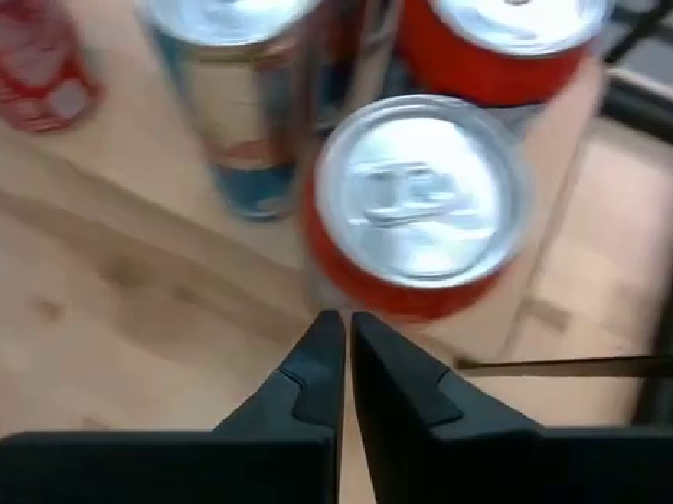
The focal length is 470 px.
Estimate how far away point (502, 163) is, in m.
0.125
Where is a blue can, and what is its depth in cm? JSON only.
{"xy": [235, 52], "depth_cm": 12.0}
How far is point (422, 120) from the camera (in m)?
0.128
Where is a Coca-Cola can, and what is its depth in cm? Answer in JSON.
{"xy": [7, 41], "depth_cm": 19.4}
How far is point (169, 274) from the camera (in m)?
0.285
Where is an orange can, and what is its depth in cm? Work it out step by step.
Position in the image: (495, 51)
Endpoints: (402, 54), (585, 54)
Size in the image = 585 - 402 = 183 px
Actual size ≈ 5.6 cm
Depth = focal length * actual size / size in the image = 470 * 5.6 / 183 = 14.4 cm
